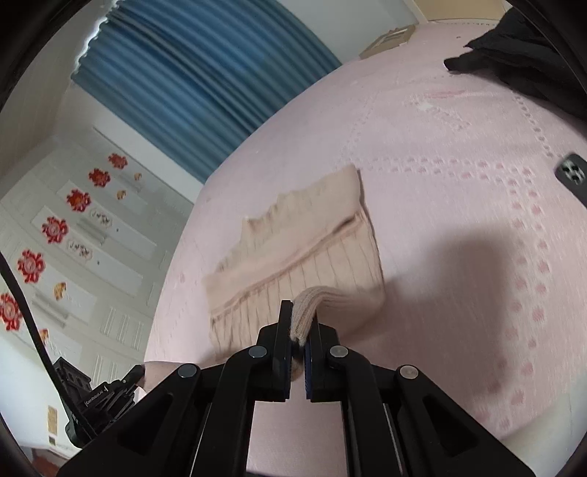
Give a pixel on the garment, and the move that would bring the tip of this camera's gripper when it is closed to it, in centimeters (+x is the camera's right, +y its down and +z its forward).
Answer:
[305,242], offset (1.3, -4.9, 24.9)

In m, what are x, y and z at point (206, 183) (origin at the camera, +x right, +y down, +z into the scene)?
(-0.679, -0.501, 1.558)

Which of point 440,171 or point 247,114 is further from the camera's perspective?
point 247,114

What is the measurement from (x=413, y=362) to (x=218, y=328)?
37.9 cm

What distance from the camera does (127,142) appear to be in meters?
1.82

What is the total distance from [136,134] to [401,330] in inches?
111.02

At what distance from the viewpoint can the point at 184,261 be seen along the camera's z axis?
2.914 ft

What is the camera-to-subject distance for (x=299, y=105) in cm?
104.3

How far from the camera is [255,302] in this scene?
0.39 metres

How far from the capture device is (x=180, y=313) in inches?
25.03

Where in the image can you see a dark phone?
[572,176]

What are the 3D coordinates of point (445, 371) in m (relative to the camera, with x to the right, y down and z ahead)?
(0.137, 0.111, 0.153)

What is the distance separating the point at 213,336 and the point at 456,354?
437 mm

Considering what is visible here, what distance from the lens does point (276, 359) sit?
76 millimetres

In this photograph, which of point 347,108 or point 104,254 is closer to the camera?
point 347,108

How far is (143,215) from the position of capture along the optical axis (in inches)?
73.00

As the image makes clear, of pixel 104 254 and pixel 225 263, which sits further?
pixel 104 254

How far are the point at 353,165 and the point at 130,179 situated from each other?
96.34 inches

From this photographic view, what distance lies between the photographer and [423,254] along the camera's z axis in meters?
0.23
